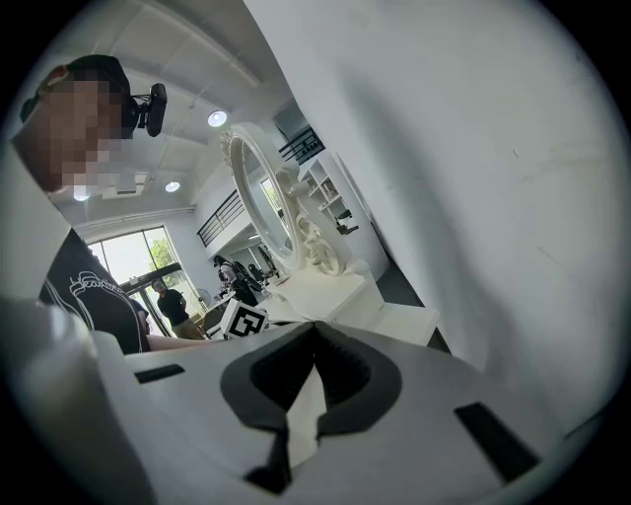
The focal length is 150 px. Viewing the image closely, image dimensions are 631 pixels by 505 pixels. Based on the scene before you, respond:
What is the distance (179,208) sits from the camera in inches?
182.79

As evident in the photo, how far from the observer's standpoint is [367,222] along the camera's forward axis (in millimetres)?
2102

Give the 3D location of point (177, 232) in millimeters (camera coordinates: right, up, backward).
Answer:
(-5374, 701, -4568)

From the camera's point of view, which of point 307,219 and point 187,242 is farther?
point 187,242

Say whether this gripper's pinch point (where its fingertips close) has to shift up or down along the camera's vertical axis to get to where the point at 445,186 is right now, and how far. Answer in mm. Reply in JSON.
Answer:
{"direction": "up", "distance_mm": 186}

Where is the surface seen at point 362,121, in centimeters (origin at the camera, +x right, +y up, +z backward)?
(18.0, 49.8, -45.8)

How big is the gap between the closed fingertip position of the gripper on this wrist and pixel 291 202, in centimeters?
33.5

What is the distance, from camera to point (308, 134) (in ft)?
11.78

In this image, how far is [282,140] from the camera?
3826 millimetres

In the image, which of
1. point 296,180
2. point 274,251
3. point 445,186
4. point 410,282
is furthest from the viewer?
point 410,282

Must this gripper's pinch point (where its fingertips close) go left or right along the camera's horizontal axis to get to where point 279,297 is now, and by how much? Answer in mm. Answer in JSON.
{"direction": "left", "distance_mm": 186}

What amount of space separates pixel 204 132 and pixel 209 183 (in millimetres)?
1857

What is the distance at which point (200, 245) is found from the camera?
5234 millimetres

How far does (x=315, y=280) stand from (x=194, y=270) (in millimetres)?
6198

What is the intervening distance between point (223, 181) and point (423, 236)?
586.4cm

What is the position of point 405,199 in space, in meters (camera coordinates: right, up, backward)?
(0.350, 0.197, -0.514)

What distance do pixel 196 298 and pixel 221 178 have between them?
4.41m

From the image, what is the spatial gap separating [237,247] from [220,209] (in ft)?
5.67

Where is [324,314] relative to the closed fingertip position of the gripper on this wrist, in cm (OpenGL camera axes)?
(2.4, -7.0, -16.8)

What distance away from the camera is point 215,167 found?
14.197ft

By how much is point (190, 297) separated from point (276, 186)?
6.17 metres

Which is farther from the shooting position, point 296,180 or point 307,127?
point 307,127

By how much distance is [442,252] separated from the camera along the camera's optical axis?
1.285 feet

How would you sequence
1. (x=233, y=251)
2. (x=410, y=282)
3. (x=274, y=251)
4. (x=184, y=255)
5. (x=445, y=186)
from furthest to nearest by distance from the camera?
(x=233, y=251) > (x=184, y=255) > (x=410, y=282) > (x=274, y=251) > (x=445, y=186)

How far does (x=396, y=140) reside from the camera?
12.88 inches

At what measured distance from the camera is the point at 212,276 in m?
5.16
